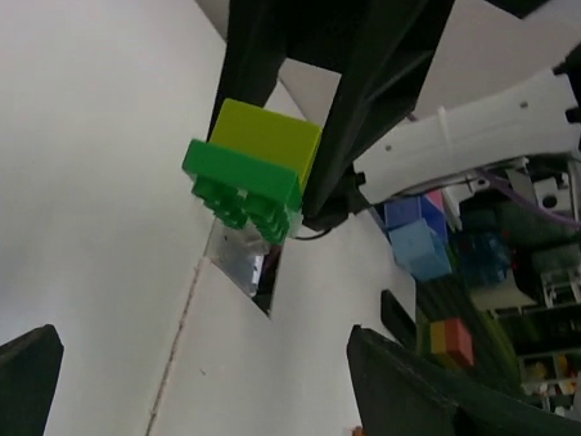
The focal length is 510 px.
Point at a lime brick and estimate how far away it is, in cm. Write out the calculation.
Pixel: (255, 131)
Edge pixels: (215, 126), (312, 159)
Span in pixels = √((312 - 215)² + (159 - 126)²) = 102 px
Actual span ≈ 3.1 cm
Distance = focal length · actual span / span in pixels = 510 · 3.1 / 102 = 15.5 cm
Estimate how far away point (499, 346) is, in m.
5.057
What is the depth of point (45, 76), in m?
0.440
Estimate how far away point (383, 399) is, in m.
0.119
